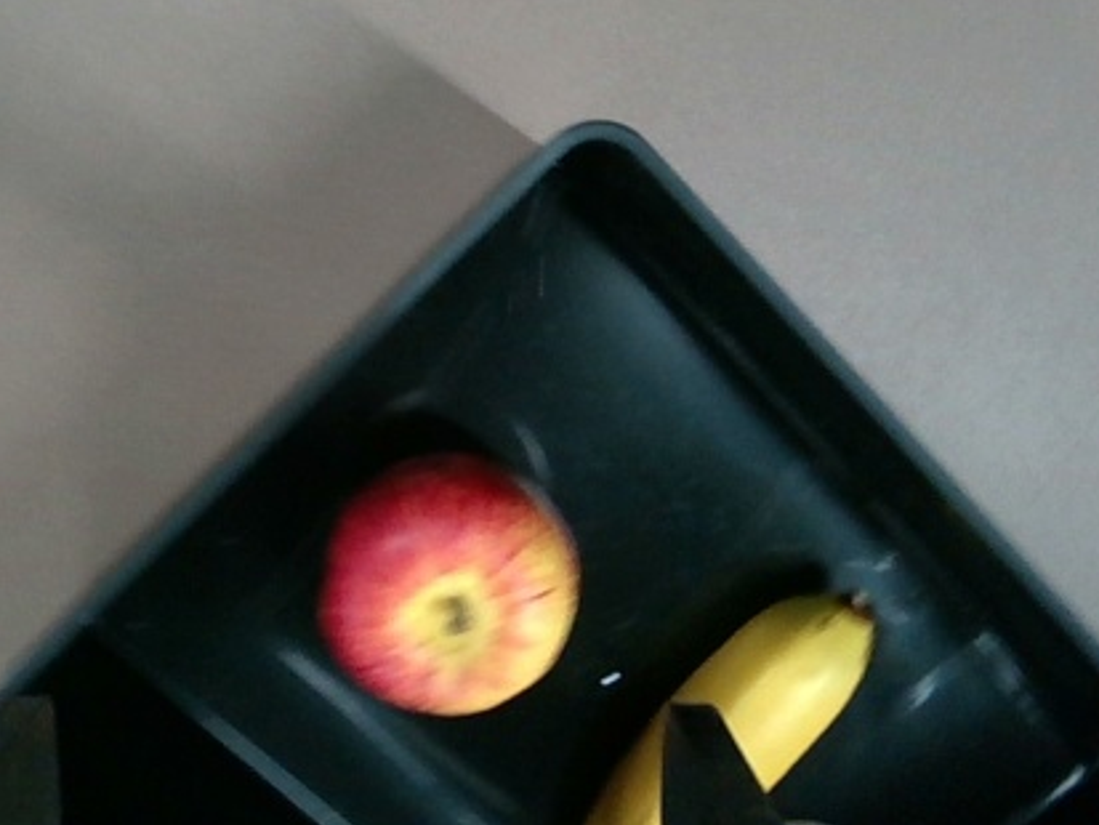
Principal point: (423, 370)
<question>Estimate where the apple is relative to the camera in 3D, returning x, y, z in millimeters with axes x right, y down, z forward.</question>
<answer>(8, 54, 279)</answer>
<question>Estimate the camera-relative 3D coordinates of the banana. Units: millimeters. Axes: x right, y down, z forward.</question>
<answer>(116, 93, 323)</answer>
